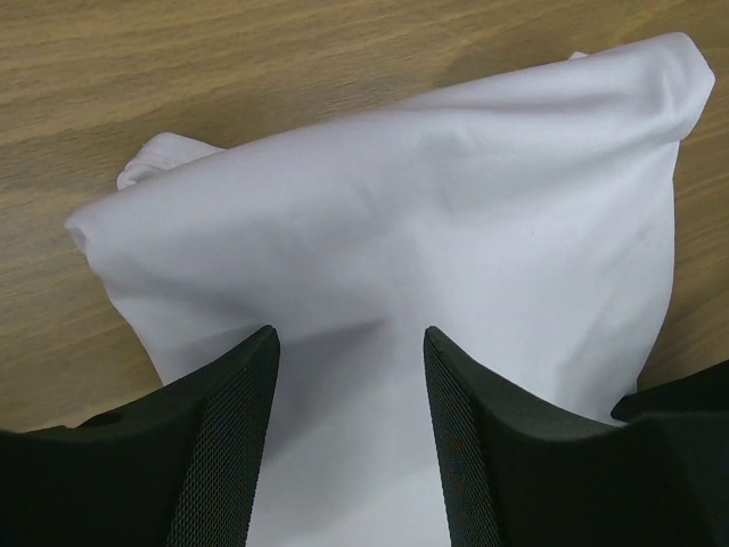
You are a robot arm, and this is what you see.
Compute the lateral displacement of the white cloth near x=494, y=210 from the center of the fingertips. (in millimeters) Right by 55 mm
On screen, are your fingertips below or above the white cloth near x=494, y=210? Below
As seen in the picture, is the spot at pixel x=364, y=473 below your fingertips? Yes
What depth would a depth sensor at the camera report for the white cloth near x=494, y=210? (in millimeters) 171 mm
